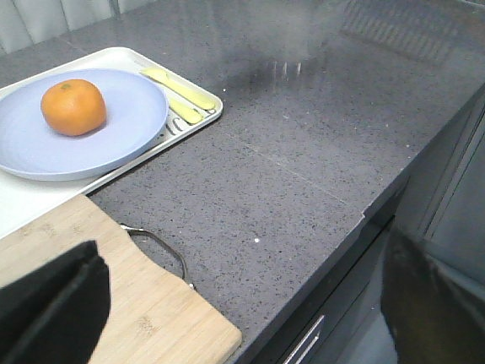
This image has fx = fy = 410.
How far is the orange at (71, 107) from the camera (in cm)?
47.7
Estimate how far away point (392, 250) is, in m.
0.103
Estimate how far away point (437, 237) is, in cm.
136.1
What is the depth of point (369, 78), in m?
0.665
